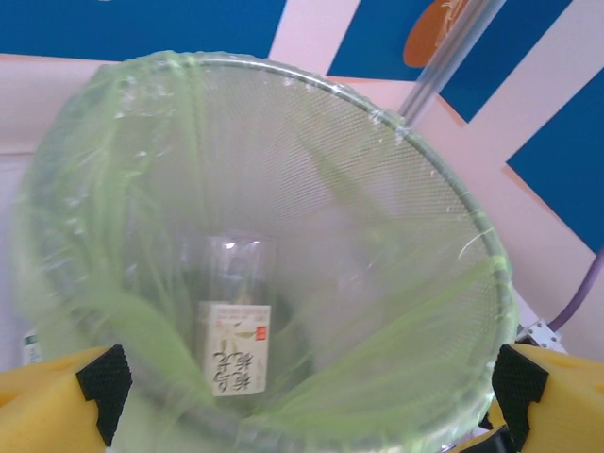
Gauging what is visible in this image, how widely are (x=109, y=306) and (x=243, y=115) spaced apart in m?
0.198

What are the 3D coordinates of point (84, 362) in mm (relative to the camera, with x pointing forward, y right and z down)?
(81, -48, 30)

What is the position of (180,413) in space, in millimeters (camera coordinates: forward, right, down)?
(120, -40, 61)

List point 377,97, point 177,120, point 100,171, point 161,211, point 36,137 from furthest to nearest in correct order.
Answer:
point 377,97, point 36,137, point 161,211, point 177,120, point 100,171

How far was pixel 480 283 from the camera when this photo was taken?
23.4 centimetres

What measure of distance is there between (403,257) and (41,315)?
248 millimetres

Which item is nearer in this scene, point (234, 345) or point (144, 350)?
point (144, 350)

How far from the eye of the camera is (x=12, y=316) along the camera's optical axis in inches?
14.08

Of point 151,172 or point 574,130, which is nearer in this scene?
point 151,172

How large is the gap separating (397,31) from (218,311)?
58.0cm

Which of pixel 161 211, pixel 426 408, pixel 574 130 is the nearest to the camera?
pixel 426 408

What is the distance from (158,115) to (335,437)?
208mm

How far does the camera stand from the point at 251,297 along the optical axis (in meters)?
0.365

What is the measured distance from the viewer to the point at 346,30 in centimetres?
58.6

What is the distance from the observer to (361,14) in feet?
1.886

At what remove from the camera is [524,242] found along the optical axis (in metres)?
0.694

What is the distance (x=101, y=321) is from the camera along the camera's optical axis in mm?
127

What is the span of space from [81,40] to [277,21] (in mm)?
250

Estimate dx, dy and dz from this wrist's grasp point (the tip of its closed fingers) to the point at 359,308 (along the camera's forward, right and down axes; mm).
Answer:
(235, 48, 38)

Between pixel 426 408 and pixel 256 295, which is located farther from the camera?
pixel 256 295

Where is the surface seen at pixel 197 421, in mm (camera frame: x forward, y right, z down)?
(120, -34, 64)

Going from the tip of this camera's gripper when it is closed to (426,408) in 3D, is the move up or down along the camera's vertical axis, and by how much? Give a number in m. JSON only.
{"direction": "down", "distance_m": 0.046}

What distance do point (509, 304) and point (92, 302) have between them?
0.207 meters

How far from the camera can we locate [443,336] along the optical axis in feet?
0.750

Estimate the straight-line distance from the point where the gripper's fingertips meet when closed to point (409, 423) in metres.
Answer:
0.082

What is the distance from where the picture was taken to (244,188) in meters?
0.346

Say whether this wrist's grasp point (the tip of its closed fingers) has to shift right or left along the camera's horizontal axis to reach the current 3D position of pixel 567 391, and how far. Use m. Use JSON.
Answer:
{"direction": "right", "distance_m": 0.047}
